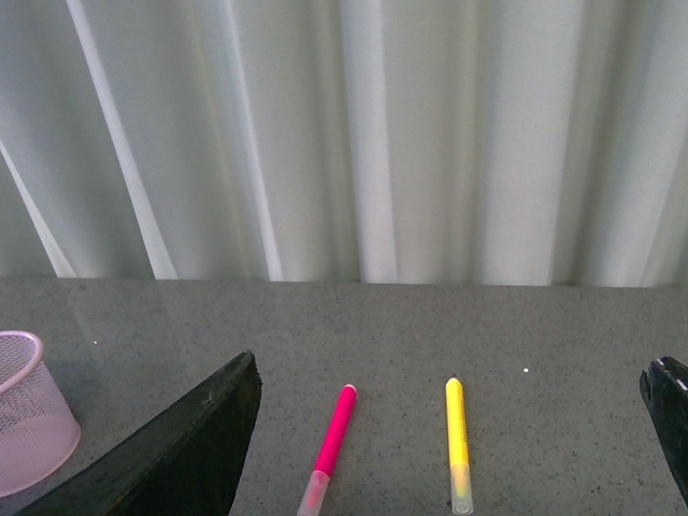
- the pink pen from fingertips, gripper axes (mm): 75 to the left, then 260 down, then 168 forward
